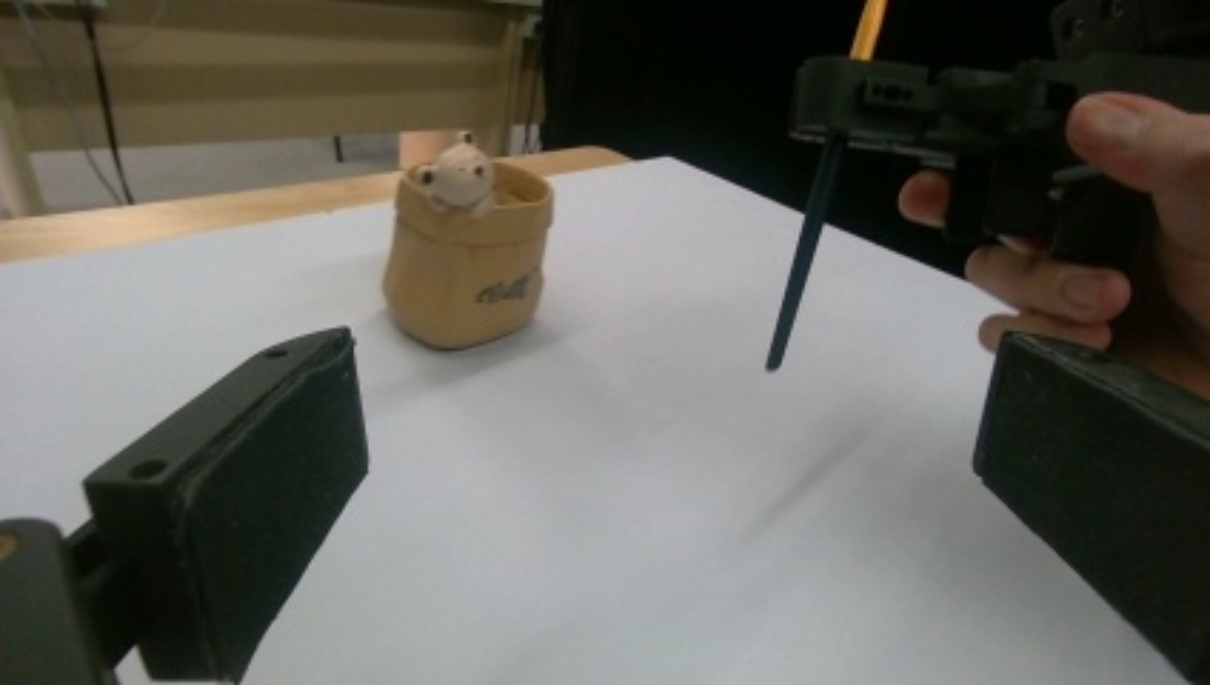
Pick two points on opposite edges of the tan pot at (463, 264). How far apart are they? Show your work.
True size: about 7.5 cm
Edges: (391, 245), (541, 264)
Apparent size = sqrt((541 - 391)^2 + (264 - 245)^2) = 151 px
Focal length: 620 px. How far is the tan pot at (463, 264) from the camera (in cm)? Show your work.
Distance = focal length * true size / apparent size = 620 * 7.5 / 151 = 30.8 cm
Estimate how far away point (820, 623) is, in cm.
22.2
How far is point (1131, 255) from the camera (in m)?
0.210
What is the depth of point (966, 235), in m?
0.234
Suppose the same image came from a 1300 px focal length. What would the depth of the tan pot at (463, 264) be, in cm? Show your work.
Distance = focal length * true size / apparent size = 1300 * 7.5 / 151 = 64.6 cm
